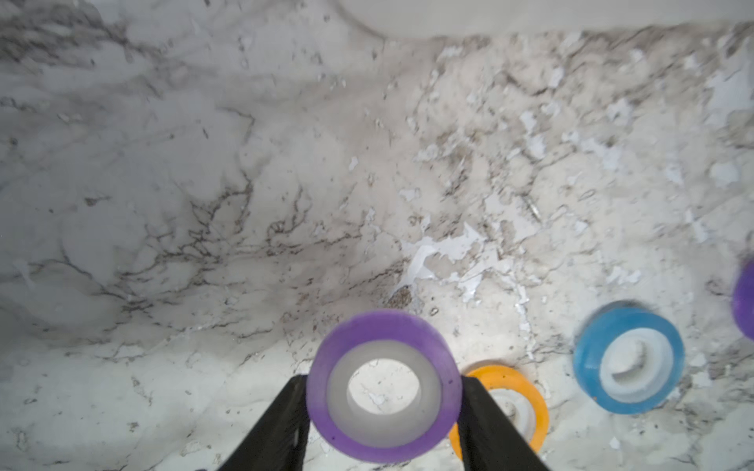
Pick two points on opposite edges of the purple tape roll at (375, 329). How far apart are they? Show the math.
Physical size ~ 4.6 cm
Opposite edges: (306, 386), (461, 386)
Size in pixels = 461 - 306 = 155 px
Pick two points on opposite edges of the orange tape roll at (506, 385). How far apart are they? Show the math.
Physical size ~ 4.7 cm
Opposite edges: (488, 366), (546, 432)
Size in pixels = sqrt((546 - 488)**2 + (432 - 366)**2) = 88 px
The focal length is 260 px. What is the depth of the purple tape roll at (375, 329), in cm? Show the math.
Distance from the camera = focal length * physical size / size in pixels = 260 * 4.6 / 155 = 7.7 cm
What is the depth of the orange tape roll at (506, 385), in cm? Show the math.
Distance from the camera = focal length * physical size / size in pixels = 260 * 4.7 / 88 = 13.9 cm
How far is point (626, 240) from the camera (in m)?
0.14
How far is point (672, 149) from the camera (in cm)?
13.2
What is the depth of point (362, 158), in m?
0.13
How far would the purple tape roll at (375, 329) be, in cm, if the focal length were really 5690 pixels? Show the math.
Distance from the camera = focal length * physical size / size in pixels = 5690 * 4.6 / 155 = 168.9 cm
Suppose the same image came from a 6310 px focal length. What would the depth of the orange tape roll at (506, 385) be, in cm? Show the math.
Distance from the camera = focal length * physical size / size in pixels = 6310 * 4.7 / 88 = 337.0 cm
